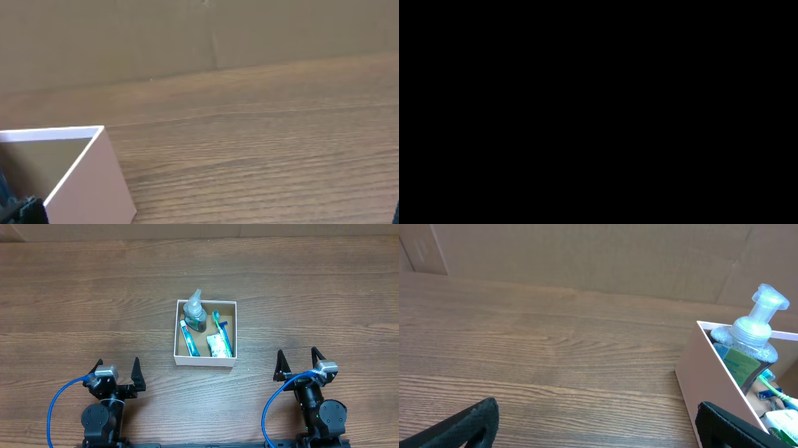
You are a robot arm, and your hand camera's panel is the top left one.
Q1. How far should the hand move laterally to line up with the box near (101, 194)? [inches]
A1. 3.8 in left

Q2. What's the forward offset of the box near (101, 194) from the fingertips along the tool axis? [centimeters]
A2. 16.6 cm

